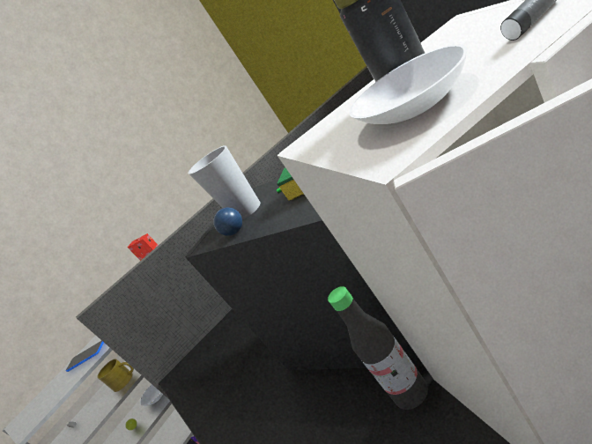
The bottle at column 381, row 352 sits 644 mm from the camera.
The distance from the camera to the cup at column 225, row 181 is 767 mm.
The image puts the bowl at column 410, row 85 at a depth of 441 mm.
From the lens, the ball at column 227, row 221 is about 743 mm away.
